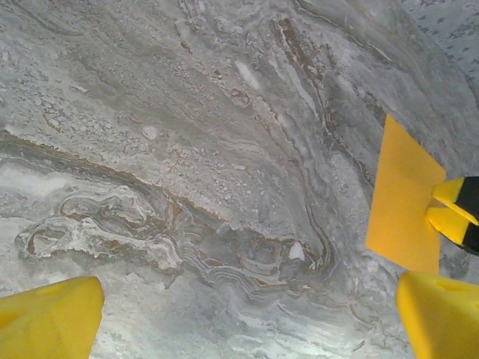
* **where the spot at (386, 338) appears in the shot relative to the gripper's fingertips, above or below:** Below.
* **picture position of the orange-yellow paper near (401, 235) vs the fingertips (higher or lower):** Higher.
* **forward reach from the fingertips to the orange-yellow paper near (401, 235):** 26.9 cm.
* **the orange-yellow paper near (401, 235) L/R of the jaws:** Right.
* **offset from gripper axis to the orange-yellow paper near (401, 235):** 21.8 cm to the right, then 17.4 cm down.
